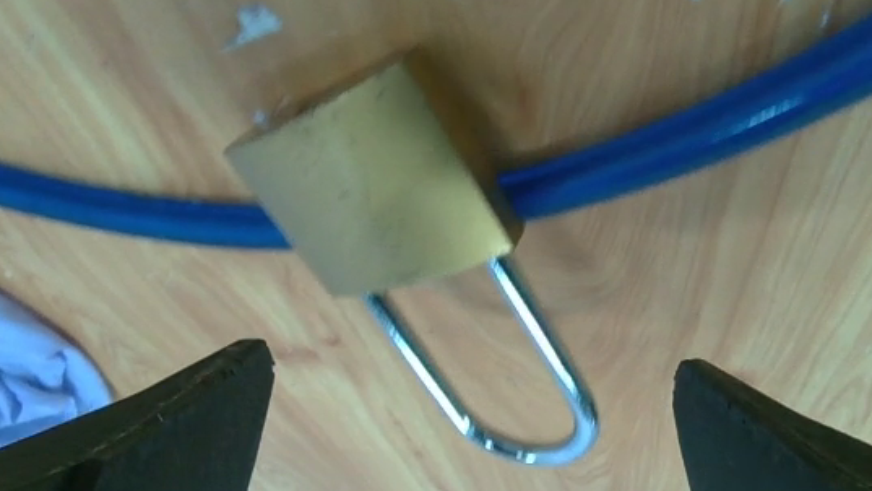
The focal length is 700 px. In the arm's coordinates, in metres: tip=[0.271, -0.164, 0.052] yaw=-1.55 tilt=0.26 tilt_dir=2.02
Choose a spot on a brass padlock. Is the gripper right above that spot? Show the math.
Brass padlock: at (392, 218)
Going straight down, the gripper lands at: (517, 204)
Offset right in the picture ≈ -0.023 m
Offset up in the picture ≈ 0.018 m
Picture right, in the arm's axes = (cos(yaw), sin(yaw)) = (cos(-1.55), sin(-1.55)) = (0.021, -1.000)
Picture up, in the arm's axes = (-sin(yaw), cos(yaw)) = (1.000, 0.021)
Move = offset right × picture right + offset up × picture up = -0.023 × (0.021, -1.000) + 0.018 × (1.000, 0.021) = (0.018, 0.023) m
Goal = tip + move = (0.271, -0.164) + (0.018, 0.023) = (0.289, -0.141) m
Distance to move = √(0.018² + 0.023²) = 0.029 m
Lined up (within 0.02 m)? 0.029 ≥ 0.02, so no
